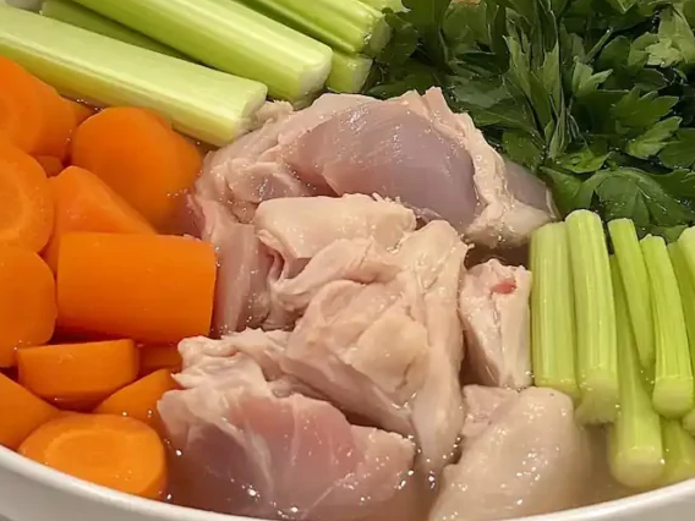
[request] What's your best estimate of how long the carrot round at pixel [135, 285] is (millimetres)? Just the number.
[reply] 37
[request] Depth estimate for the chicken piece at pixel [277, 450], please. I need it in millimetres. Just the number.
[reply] 422
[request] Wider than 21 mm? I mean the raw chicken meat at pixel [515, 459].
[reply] Yep.
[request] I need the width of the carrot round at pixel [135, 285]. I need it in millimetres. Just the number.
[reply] 25
